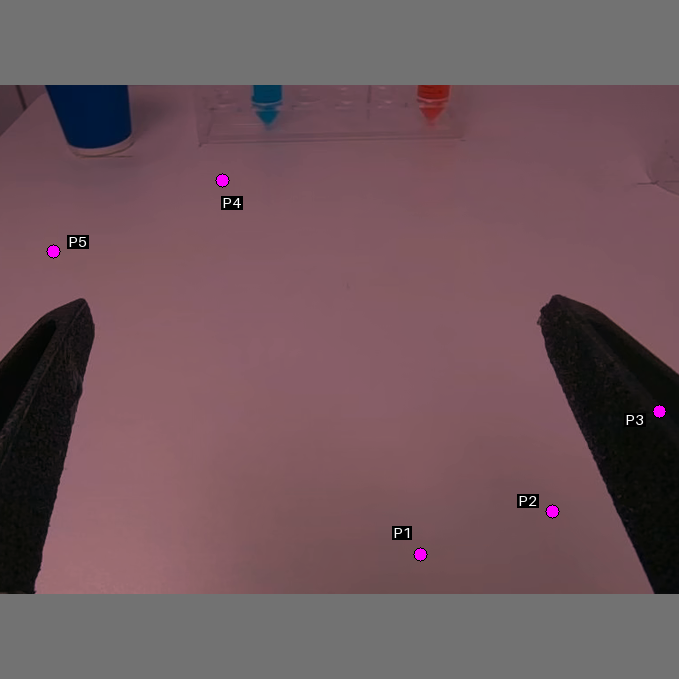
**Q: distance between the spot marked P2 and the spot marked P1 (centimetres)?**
Approx. 6.1 cm.

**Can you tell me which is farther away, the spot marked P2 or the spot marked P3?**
The spot marked P2.

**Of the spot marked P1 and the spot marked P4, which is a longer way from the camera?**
The spot marked P4.

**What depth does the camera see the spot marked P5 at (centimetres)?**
Approx. 37.5 cm.

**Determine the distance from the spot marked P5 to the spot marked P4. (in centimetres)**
Approx. 14.6 cm.

